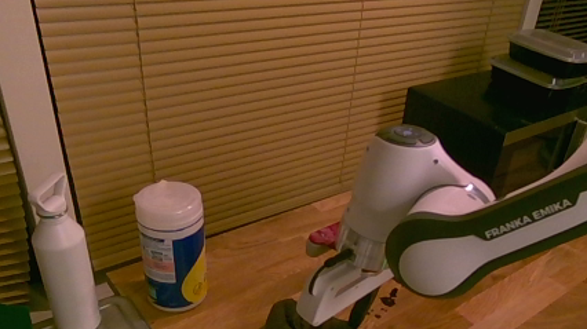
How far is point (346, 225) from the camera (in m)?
0.70
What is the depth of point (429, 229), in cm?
55.3
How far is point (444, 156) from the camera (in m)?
0.63
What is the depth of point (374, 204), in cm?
65.0
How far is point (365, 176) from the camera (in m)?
0.65
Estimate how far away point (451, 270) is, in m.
0.55
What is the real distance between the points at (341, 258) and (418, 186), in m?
0.13
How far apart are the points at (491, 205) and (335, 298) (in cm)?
24.5
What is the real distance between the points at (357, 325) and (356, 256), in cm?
19.6
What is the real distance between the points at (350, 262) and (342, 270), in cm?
2.3
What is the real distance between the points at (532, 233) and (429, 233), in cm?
9.7
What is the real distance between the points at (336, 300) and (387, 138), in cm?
21.9
